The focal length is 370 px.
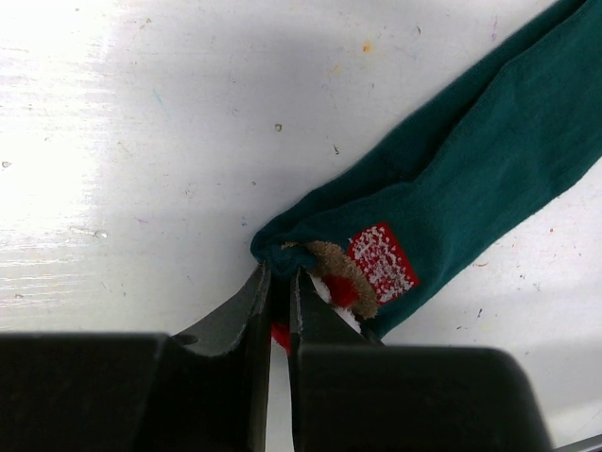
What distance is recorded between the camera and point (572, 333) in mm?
272

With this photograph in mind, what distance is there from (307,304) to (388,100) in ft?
0.297

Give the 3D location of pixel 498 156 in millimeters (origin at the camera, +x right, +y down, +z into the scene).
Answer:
(88, -31, 165)

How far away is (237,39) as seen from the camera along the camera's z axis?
0.394 ft

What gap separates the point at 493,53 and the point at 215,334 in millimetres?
155

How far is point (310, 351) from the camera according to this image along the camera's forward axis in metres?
0.034

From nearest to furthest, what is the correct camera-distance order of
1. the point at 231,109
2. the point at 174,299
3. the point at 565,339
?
the point at 231,109 < the point at 174,299 < the point at 565,339

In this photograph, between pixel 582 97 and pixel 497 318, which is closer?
pixel 582 97

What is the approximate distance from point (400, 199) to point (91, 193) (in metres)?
0.115

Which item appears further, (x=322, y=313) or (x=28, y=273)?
(x=28, y=273)

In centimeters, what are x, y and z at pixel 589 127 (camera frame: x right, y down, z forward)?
(13.8, -4.7, 17.5)

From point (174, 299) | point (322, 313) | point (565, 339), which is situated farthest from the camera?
point (565, 339)

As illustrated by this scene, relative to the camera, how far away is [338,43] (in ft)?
0.430

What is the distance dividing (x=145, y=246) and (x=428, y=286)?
0.410ft

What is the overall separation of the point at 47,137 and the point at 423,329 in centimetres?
20.0

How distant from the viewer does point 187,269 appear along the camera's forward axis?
0.487 feet

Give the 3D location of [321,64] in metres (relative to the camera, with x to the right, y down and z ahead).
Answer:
(0.007, -0.058, 0.132)

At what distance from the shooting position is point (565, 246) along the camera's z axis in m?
0.224

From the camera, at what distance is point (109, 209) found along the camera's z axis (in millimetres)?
129

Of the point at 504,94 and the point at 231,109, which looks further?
the point at 504,94

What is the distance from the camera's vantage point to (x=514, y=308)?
234 mm

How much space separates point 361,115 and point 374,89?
0.011 meters

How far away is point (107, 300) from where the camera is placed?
14.2cm
